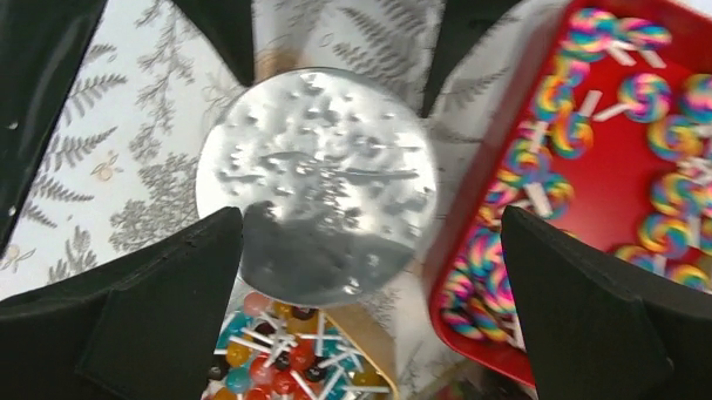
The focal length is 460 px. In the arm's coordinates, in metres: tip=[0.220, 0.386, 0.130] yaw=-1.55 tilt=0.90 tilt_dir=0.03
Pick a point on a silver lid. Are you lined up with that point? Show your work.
Silver lid: at (324, 160)
Going straight down, the gripper lands at: (372, 215)
Gap right in the picture ≈ -0.017 m
Gap up in the picture ≈ 0.018 m
Picture right, in the arm's axes = (cos(yaw), sin(yaw)) = (cos(-1.55), sin(-1.55)) = (0.021, -1.000)
Picture up, in the arm's axes = (-sin(yaw), cos(yaw)) = (1.000, 0.021)
Move = gap right * picture right + gap up * picture up = -0.017 * (0.021, -1.000) + 0.018 * (1.000, 0.021) = (0.018, 0.017) m
Target = tip + move = (0.220, 0.386) + (0.018, 0.017) = (0.238, 0.403) m
Length of the move = sqrt(0.018^2 + 0.017^2) = 0.025 m
Lined up (within 0.02 m)? 0.025 >= 0.02, so no
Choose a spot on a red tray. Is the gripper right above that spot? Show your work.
Red tray: at (611, 205)
Going straight down, the gripper lands at: (372, 215)
Gap right in the picture ≈ 0.133 m
Gap up in the picture ≈ -0.004 m
Picture right, in the arm's axes = (cos(yaw), sin(yaw)) = (cos(-1.55), sin(-1.55)) = (0.021, -1.000)
Picture up, in the arm's axes = (-sin(yaw), cos(yaw)) = (1.000, 0.021)
Move = gap right * picture right + gap up * picture up = 0.133 * (0.021, -1.000) + (-0.004) * (1.000, 0.021) = (-0.001, -0.133) m
Target = tip + move = (0.220, 0.386) + (-0.001, -0.133) = (0.219, 0.253) m
Length of the move = sqrt((-0.001)^2 + (-0.133)^2) = 0.133 m
Lined up (within 0.02 m)? 0.133 >= 0.02, so no
